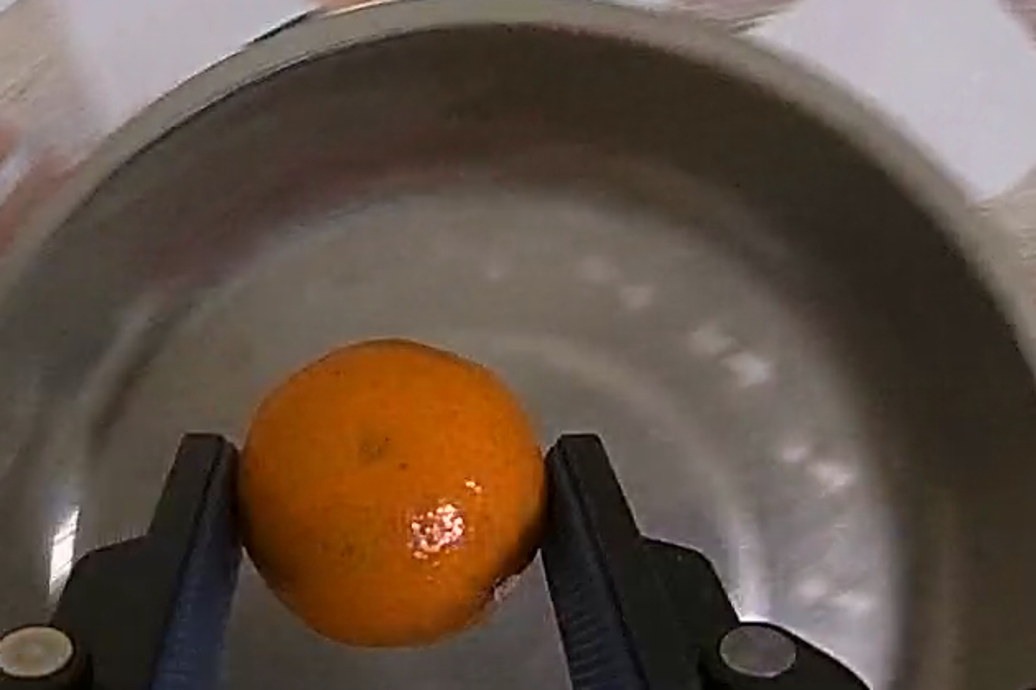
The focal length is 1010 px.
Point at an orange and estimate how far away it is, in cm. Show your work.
Position in the image: (389, 466)
Edge pixels: (390, 340), (390, 646)
Apparent size = 646 - 340 = 306 px
Actual size ≈ 3.4 cm
Distance from the camera = focal length * actual size / apparent size = 1010 * 3.4 / 306 = 11.2 cm
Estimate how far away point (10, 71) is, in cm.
27.1
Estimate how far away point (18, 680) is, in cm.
6.8
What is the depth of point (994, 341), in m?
0.154
